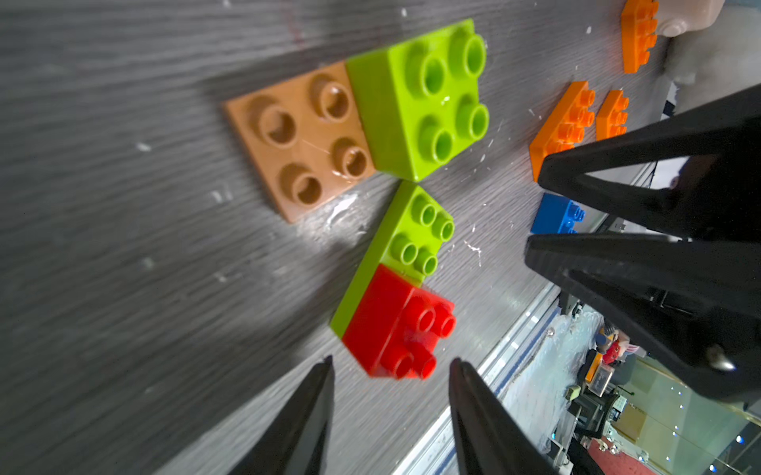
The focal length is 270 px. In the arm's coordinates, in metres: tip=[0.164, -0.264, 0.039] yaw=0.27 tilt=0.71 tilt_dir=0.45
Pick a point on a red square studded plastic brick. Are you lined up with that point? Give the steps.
Red square studded plastic brick: pixel (395, 329)
Going straight down, the gripper lands at: (347, 338)
Gap right in the image ~ 0.001 m
Gap up in the image ~ 0.023 m
Image right, in the arm's axes = (cos(yaw), sin(yaw)) = (cos(0.27), sin(0.27)) = (0.964, 0.267)
Image up, in the arm's axes = (-sin(yaw), cos(yaw)) = (-0.267, 0.964)
Move = gap right * image right + gap up * image up = 0.001 * (0.964, 0.267) + 0.023 * (-0.267, 0.964) = (-0.005, 0.022) m
Target = tip + move = (0.164, -0.264) + (-0.005, 0.022) = (0.159, -0.242) m
Distance to move = sqrt((-0.005)**2 + 0.022**2) = 0.023 m
Lined up (within 0.02 m)? 0.023 >= 0.02, so no
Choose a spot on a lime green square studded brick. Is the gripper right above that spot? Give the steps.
Lime green square studded brick: pixel (421, 97)
Going straight down, the gripper lands at: (347, 338)
Gap right in the image ~ 0.007 m
Gap up in the image ~ 0.086 m
Image right, in the arm's axes = (cos(yaw), sin(yaw)) = (cos(0.27), sin(0.27)) = (0.964, 0.267)
Image up, in the arm's axes = (-sin(yaw), cos(yaw)) = (-0.267, 0.964)
Move = gap right * image right + gap up * image up = 0.007 * (0.964, 0.267) + 0.086 * (-0.267, 0.964) = (-0.016, 0.085) m
Target = tip + move = (0.164, -0.264) + (-0.016, 0.085) = (0.148, -0.179) m
Distance to move = sqrt((-0.016)**2 + 0.085**2) = 0.086 m
Lined up (within 0.02 m)? 0.086 >= 0.02, so no
